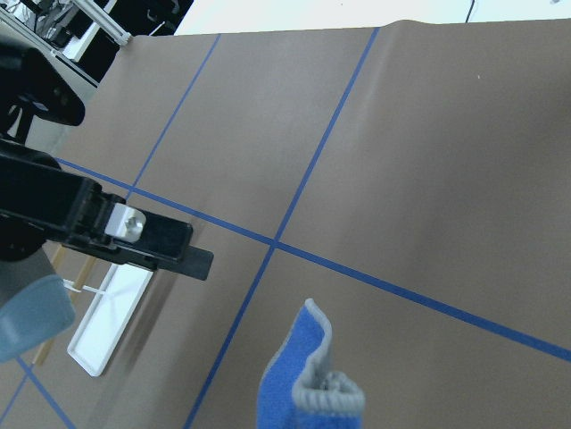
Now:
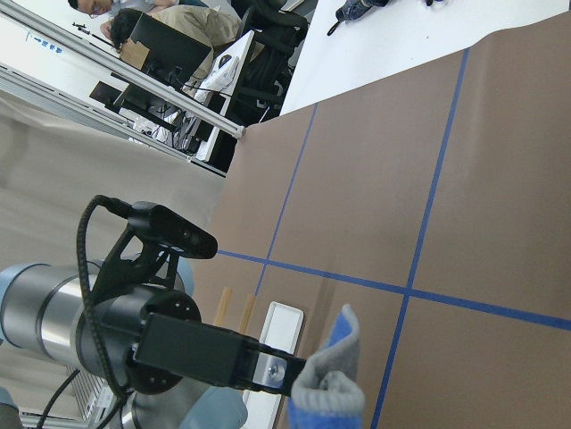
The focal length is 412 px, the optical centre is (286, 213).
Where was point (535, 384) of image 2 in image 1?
[366, 338]
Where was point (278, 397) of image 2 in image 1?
[121, 327]
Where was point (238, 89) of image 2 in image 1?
out of view
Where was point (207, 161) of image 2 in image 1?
[76, 61]
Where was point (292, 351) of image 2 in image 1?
[145, 284]
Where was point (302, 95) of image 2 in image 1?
[202, 21]
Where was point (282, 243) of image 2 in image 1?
[153, 173]
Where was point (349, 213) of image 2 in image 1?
[232, 157]
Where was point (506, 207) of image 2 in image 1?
[376, 184]
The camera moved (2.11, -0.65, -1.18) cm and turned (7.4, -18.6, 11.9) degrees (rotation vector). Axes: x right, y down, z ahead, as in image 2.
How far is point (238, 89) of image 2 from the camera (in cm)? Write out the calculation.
Match in image 1: out of view, so can't triangulate
Depth ≈ 200.7 cm
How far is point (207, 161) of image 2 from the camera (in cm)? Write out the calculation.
Match in image 1: (76, 61)
Lens distortion: small
Corrected for the turn = (76, 61) rotated by (-7.4, 18.6, -11.9) degrees = (211, 159)
Disparity in x = 211 - 207 = 4 px, too small to triangulate
Depth ≈ 190.0 cm
